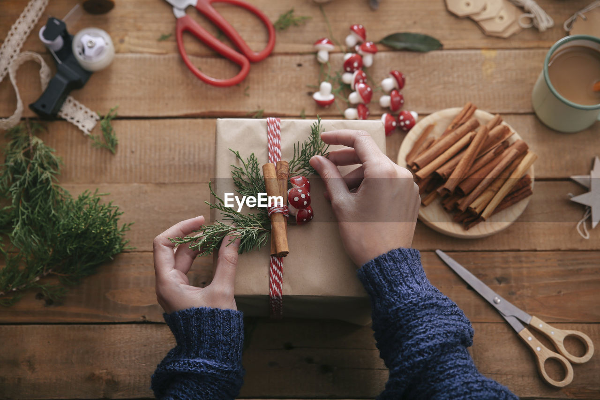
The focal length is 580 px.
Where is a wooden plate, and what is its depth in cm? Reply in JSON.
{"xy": [436, 207], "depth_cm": 72.7}
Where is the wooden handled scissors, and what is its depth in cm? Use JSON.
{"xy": [533, 323], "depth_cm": 70.9}
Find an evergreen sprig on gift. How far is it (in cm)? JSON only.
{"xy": [250, 187], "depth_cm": 61.4}
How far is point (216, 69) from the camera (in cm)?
78.6
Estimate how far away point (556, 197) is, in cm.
75.7
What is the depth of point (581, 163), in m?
0.766
